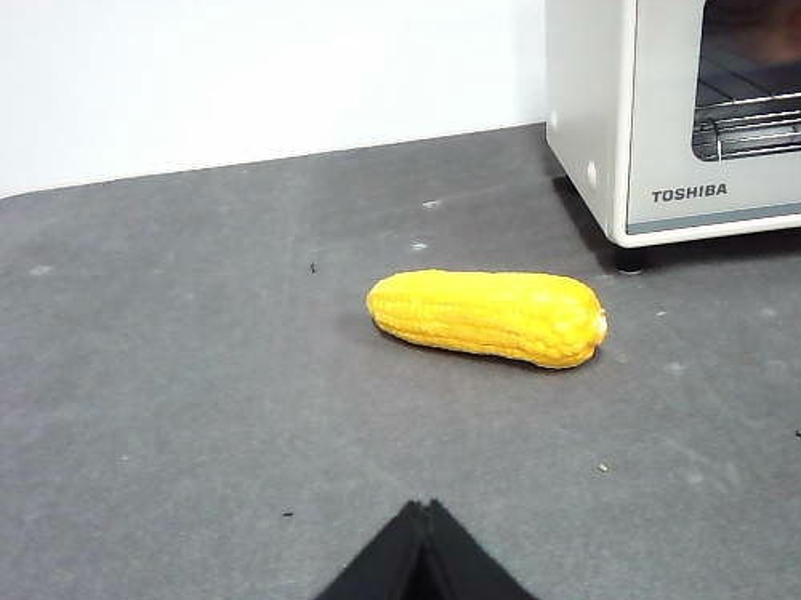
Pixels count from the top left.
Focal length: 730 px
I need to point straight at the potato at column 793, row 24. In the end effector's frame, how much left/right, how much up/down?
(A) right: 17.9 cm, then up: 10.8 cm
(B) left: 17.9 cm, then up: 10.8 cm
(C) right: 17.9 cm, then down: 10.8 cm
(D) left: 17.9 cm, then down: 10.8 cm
(A)
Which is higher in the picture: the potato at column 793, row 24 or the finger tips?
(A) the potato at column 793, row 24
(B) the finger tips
(A)
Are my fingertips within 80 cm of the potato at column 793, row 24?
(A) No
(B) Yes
(B)
